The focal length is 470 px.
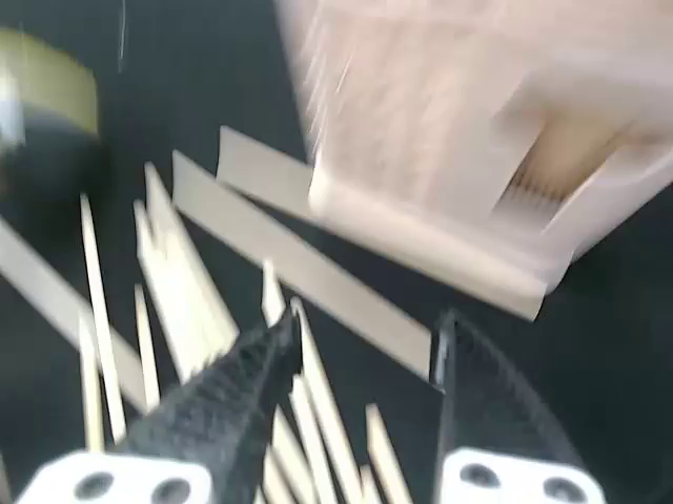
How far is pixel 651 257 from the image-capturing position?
243mm

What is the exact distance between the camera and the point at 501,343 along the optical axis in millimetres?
224

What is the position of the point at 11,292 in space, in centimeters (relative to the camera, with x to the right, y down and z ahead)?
(-16.6, 2.0, 23.4)

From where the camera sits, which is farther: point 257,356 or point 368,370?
point 368,370

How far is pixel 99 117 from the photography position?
28.9cm

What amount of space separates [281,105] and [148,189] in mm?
95

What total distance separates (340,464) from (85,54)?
298 mm

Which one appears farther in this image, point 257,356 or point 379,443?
point 379,443

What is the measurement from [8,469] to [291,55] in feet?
0.89

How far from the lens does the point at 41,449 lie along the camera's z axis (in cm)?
20.6

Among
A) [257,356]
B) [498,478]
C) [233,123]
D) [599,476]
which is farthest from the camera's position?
[233,123]

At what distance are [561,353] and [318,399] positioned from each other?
4.55 inches

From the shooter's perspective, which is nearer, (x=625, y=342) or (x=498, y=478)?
(x=498, y=478)

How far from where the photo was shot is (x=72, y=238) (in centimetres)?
25.4

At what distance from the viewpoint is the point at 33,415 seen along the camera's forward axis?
0.689 feet

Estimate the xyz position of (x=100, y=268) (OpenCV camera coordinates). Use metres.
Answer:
(-0.126, 0.008, 0.243)

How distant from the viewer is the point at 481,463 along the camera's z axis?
7.7 centimetres

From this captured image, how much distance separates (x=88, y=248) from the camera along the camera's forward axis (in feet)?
0.82

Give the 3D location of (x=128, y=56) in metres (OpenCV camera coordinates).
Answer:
(-0.141, -0.127, 0.307)

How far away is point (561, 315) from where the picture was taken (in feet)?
0.76

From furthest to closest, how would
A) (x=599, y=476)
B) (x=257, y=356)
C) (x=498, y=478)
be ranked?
(x=599, y=476) → (x=257, y=356) → (x=498, y=478)

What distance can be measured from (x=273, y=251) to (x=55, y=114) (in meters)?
0.15

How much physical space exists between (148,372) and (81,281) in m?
0.07
